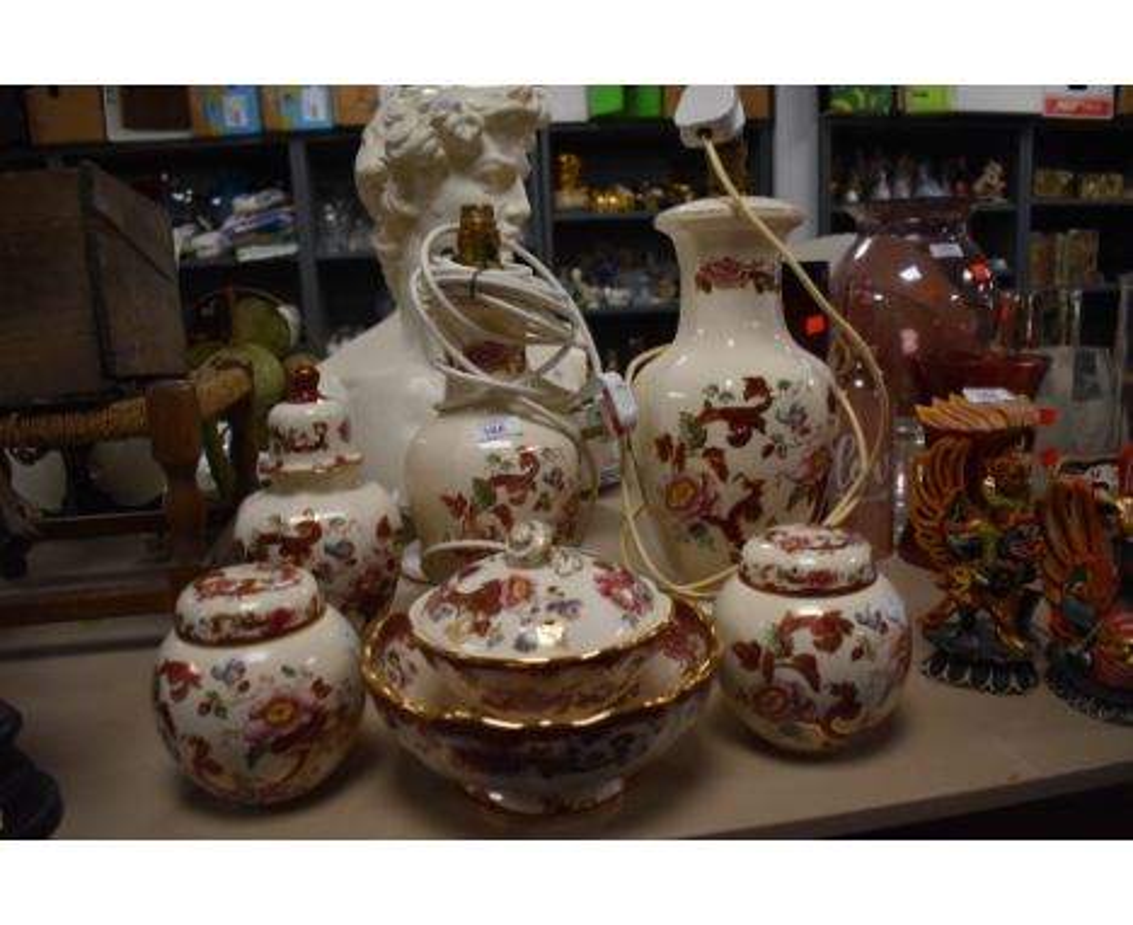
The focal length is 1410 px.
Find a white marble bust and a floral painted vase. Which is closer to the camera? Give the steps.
White marble bust: pixel (405, 209), depth: about 140.5 cm
Floral painted vase: pixel (732, 398), depth: about 112.5 cm
Compare the depths: 112.5 < 140.5
Closer: floral painted vase
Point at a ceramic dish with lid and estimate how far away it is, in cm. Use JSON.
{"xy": [545, 742], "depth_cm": 85.8}
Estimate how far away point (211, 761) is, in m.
0.899
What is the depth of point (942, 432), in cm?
114.9
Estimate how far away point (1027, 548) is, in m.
1.021
